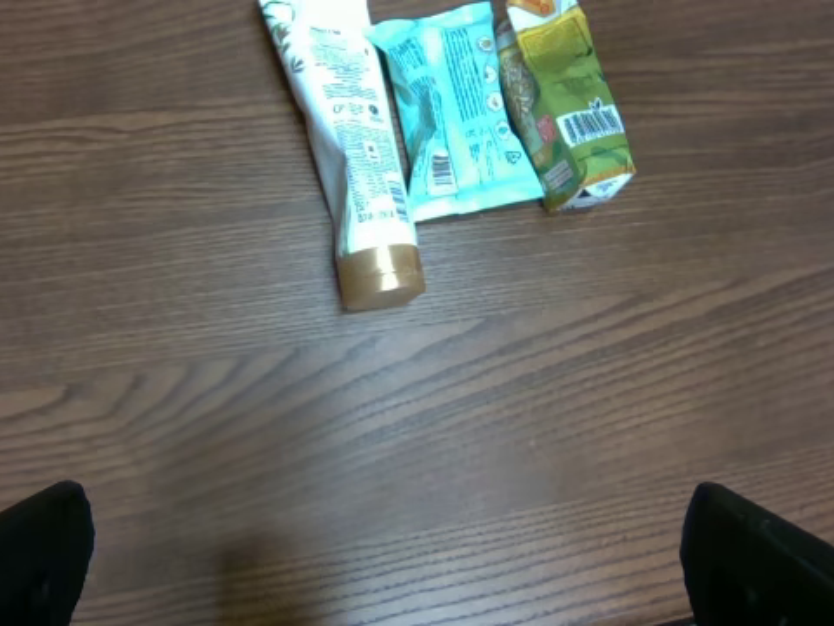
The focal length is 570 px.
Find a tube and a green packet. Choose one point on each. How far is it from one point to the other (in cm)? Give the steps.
Tube: pixel (327, 53), depth ~ 33.3 cm
Green packet: pixel (562, 106), depth ~ 32.1 cm
Gap in the image plane ~ 14.0 cm
Depth gap = 33.3 - 32.1 = 1.2 cm
Total distance = sqrt(gap in the image plane**2 + depth gap**2) = sqrt(14.0**2 + 1.2**2) = 14.1 cm
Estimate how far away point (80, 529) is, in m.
0.094
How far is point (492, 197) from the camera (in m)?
0.350
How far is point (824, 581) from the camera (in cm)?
6.1
